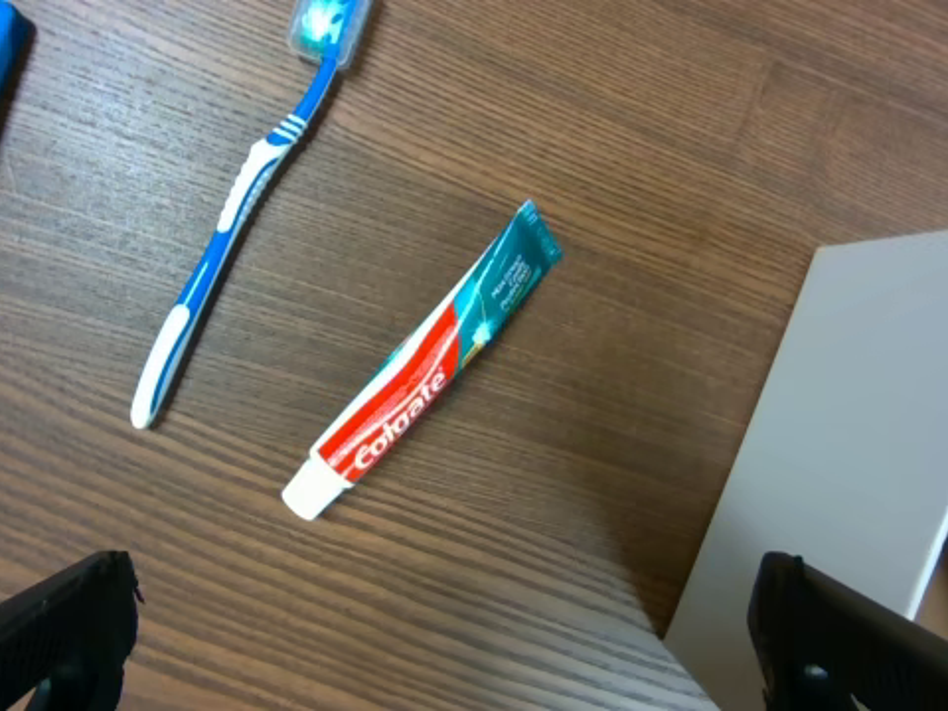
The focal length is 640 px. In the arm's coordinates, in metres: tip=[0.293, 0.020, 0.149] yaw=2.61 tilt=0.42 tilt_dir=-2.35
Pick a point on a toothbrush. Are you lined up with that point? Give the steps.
Toothbrush: at (324, 28)
Going straight down, the gripper lands at: (402, 430)
Offset right in the image ≈ -0.030 m
Offset up in the image ≈ 0.145 m
Image right, in the arm's axes = (cos(yaw), sin(yaw)) = (cos(2.61), sin(2.61)) = (-0.862, 0.507)
Image up, in the arm's axes = (-sin(yaw), cos(yaw)) = (-0.507, -0.862)
Move = offset right × image right + offset up × image up = -0.030 × (-0.862, 0.507) + 0.145 × (-0.507, -0.862) = (-0.048, -0.140) m
Target = tip + move = (0.293, 0.020) + (-0.048, -0.140) = (0.245, -0.120) m
Distance to move = √((-0.048)² + (-0.140)²) = 0.148 m
Lined up (within 0.02 m)? 0.148 ≥ 0.02, so no
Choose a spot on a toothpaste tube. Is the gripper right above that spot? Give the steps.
Toothpaste tube: at (427, 362)
Going straight down, the gripper lands at: (402, 430)
Offset right in the image ≈ 0.009 m
Offset up in the image ≈ 0.025 m
Image right, in the arm's axes = (cos(yaw), sin(yaw)) = (cos(2.61), sin(2.61)) = (-0.862, 0.507)
Image up, in the arm's axes = (-sin(yaw), cos(yaw)) = (-0.507, -0.862)
Move = offset right × image right + offset up × image up = 0.009 × (-0.862, 0.507) + 0.025 × (-0.507, -0.862) = (-0.020, -0.017) m
Target = tip + move = (0.293, 0.020) + (-0.020, -0.017) = (0.273, 0.003) m
Distance to move = √((-0.020)² + (-0.017)²) = 0.026 m
Lined up (within 0.02 m)? 0.026 ≥ 0.02, so no
